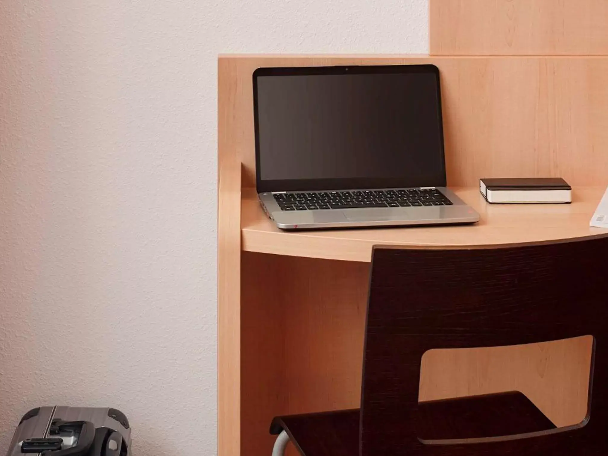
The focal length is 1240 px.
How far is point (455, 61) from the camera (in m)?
2.14
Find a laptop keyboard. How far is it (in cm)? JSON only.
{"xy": [360, 199], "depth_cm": 198.9}
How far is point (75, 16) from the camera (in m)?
2.20
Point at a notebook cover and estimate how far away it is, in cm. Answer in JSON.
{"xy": [525, 184], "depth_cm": 205.6}
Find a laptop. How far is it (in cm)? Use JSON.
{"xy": [353, 147], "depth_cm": 210.8}
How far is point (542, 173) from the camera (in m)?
2.15
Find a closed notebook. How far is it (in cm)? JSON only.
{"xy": [524, 190], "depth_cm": 203.3}
